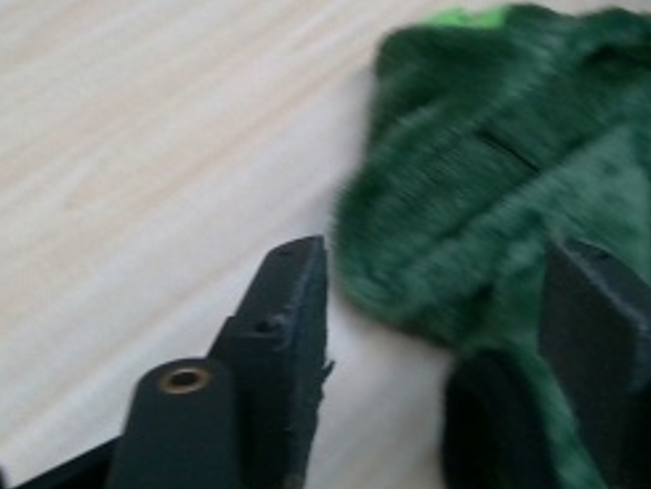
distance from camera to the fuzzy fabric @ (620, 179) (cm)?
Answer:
15.2
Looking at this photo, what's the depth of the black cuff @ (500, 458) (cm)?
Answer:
11.8
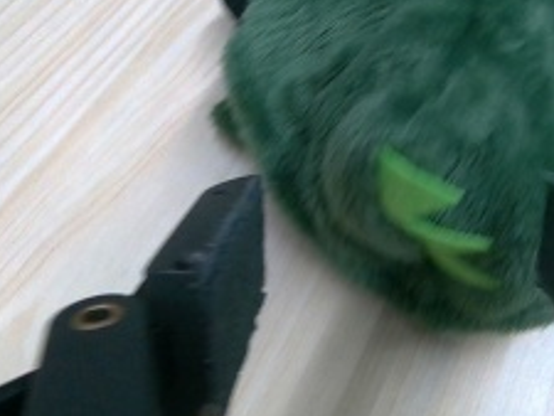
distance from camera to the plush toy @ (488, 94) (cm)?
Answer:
12.2
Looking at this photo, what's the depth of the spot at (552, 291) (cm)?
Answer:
9.1
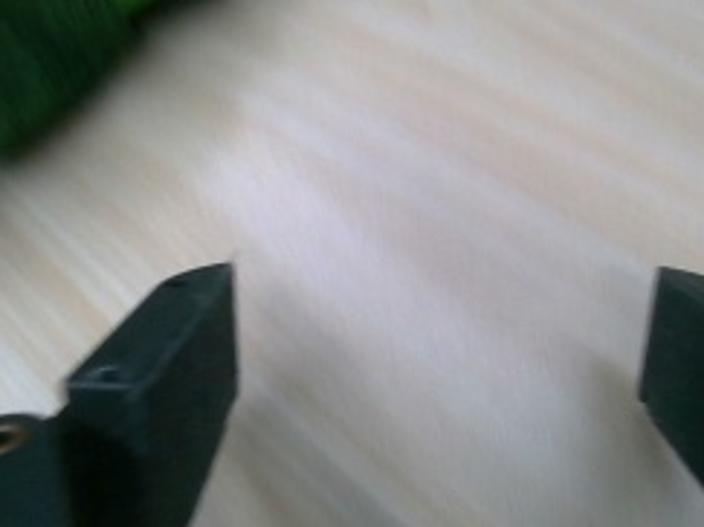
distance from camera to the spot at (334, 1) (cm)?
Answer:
16.1
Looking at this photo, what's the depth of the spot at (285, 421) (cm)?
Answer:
10.9
